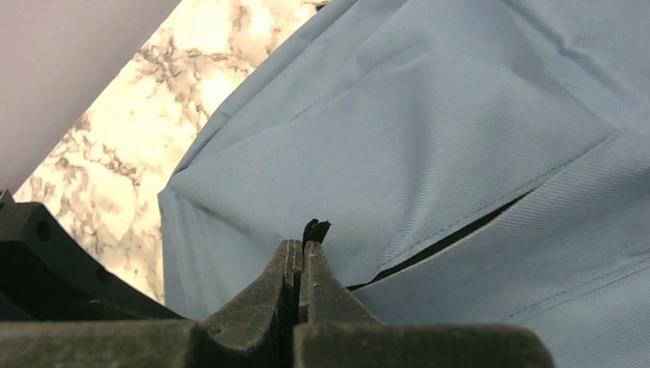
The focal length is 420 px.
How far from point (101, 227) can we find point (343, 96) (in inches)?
12.38

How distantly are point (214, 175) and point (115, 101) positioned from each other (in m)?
0.329

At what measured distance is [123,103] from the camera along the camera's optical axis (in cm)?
50.6

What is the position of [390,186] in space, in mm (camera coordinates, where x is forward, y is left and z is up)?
(191, -30, -1)

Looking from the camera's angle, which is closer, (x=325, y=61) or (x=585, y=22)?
(x=585, y=22)

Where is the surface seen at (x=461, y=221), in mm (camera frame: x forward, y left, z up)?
(168, -55, -15)

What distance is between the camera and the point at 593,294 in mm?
177

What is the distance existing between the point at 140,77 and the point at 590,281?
510mm

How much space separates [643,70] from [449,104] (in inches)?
3.31

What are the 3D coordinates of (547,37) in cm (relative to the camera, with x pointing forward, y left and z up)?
(20.1, -10.5, 7.0)

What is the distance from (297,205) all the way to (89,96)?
497 mm

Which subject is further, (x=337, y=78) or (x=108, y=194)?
(x=108, y=194)

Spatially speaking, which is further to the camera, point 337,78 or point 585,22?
point 337,78

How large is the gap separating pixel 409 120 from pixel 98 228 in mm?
360

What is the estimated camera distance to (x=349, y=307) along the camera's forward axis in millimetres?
85

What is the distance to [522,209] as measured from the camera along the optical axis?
0.163m

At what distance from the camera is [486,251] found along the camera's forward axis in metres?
0.170

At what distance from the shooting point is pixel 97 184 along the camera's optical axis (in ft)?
1.499

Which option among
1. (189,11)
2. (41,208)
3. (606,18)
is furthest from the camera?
(189,11)

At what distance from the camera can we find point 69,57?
544 millimetres

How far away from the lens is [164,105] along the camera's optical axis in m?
0.470

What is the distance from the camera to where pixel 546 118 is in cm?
16.7

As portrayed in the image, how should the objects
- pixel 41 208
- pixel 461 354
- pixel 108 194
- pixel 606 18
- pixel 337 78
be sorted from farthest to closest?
pixel 108 194
pixel 337 78
pixel 606 18
pixel 41 208
pixel 461 354
